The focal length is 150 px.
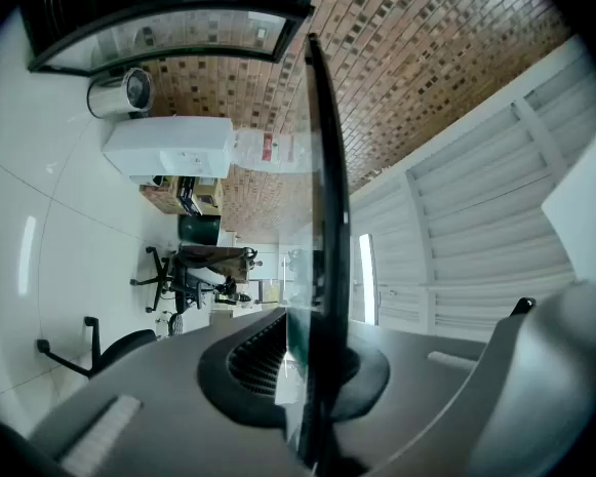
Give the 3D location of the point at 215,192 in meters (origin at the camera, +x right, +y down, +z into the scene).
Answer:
(-0.786, -0.445, 1.338)

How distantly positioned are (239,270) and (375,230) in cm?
193.2

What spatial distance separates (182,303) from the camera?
1.128 m

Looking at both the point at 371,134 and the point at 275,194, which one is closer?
the point at 371,134

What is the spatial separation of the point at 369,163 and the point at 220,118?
140.7 centimetres

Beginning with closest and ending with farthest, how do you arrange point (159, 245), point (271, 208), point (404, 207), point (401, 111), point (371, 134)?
point (401, 111), point (371, 134), point (159, 245), point (404, 207), point (271, 208)

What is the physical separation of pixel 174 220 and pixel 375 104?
2.434 metres

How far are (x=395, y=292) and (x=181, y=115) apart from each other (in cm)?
280.7

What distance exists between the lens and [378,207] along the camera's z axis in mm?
2145

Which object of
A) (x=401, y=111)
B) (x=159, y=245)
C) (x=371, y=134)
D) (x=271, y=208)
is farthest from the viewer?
(x=271, y=208)

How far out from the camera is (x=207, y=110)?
77.0cm

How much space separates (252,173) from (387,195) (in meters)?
1.792

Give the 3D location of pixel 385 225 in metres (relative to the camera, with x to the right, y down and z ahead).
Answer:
(1.220, -0.181, 2.029)

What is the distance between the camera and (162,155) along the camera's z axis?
641mm

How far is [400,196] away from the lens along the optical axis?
70.12 inches

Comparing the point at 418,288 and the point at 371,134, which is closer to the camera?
the point at 371,134

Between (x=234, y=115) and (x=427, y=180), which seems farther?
(x=427, y=180)

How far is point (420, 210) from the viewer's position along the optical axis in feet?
5.001

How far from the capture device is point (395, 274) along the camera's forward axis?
5.967 feet

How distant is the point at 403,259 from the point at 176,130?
2.438m

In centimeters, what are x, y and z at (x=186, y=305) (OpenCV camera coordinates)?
(-101.3, 62.3, 116.1)

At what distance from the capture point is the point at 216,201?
1.449 metres

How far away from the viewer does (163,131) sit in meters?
0.598
